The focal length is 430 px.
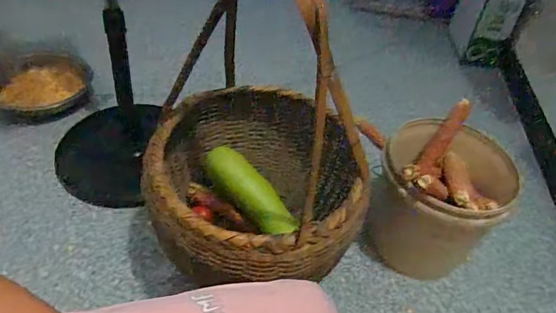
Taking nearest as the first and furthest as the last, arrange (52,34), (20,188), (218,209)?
(218,209)
(20,188)
(52,34)

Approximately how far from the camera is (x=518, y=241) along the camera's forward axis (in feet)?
3.238

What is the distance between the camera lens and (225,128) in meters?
0.909

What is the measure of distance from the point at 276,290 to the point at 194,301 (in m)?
0.094

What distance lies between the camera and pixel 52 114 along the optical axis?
3.748ft

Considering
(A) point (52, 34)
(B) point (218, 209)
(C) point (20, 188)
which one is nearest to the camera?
(B) point (218, 209)

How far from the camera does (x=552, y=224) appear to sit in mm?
991

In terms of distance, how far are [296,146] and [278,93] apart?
5.52 inches

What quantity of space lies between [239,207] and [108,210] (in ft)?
1.065

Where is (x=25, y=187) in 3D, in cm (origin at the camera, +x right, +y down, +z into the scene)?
(-57.1, 6.9, 97.7)

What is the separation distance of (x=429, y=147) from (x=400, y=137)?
0.235 feet

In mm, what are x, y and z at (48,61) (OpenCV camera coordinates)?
(-599, -248, 1126)

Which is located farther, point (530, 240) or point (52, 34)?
point (52, 34)

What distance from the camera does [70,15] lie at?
106.9cm

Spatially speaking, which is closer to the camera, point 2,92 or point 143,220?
point 143,220

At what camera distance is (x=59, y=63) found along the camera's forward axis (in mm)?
1133

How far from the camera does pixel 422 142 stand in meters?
0.930

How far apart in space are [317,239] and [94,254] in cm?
50.5

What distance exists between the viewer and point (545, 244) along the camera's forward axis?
982 mm

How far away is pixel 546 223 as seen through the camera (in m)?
0.993

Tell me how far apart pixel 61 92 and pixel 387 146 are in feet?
2.803

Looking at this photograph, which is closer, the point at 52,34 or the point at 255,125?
the point at 255,125

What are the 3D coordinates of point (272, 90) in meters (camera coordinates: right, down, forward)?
(-0.011, -0.129, 0.853)
